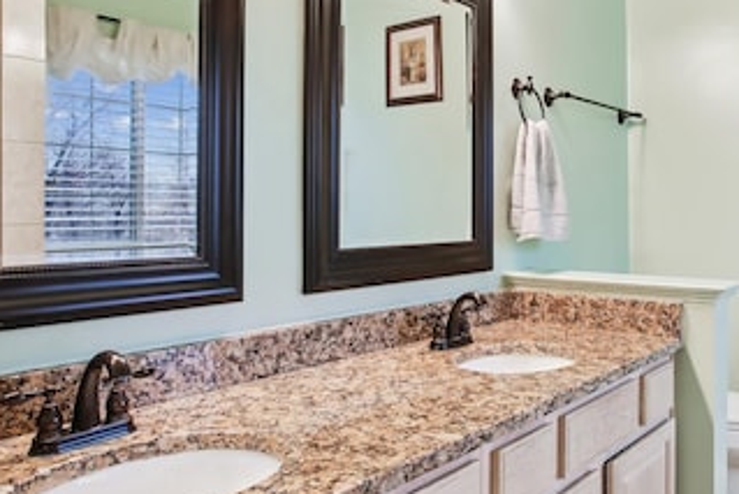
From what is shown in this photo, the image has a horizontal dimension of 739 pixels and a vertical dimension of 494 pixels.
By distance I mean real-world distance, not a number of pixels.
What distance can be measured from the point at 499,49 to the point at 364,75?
64 cm

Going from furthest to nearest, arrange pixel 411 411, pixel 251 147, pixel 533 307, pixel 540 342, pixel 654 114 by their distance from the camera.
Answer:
1. pixel 654 114
2. pixel 533 307
3. pixel 540 342
4. pixel 251 147
5. pixel 411 411

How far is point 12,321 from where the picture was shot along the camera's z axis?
3.65 ft

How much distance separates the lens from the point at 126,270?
124 cm

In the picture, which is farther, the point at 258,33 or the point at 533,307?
the point at 533,307

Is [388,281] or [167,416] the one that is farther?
[388,281]

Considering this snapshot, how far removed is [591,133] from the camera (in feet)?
8.35

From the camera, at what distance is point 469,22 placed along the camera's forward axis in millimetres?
1968

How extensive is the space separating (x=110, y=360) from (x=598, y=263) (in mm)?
2001

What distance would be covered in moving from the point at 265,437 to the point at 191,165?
548 millimetres

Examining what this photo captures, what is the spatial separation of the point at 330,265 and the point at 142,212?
1.49 ft

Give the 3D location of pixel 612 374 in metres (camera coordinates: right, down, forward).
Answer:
(0.54, 0.28, 1.41)

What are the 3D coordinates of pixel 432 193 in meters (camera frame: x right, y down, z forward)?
(0.19, -0.16, 1.88)

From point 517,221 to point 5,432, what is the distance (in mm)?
1470

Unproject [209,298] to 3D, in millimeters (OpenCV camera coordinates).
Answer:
(-302, 97, 1354)

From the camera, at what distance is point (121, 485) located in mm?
1037

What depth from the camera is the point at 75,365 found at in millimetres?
1178

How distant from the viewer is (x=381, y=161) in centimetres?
171

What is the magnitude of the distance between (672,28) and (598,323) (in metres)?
1.50

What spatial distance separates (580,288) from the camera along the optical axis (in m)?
1.96

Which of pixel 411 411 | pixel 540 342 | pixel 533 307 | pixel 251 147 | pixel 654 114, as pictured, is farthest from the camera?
pixel 654 114

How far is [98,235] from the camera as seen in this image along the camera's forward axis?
1.22 metres
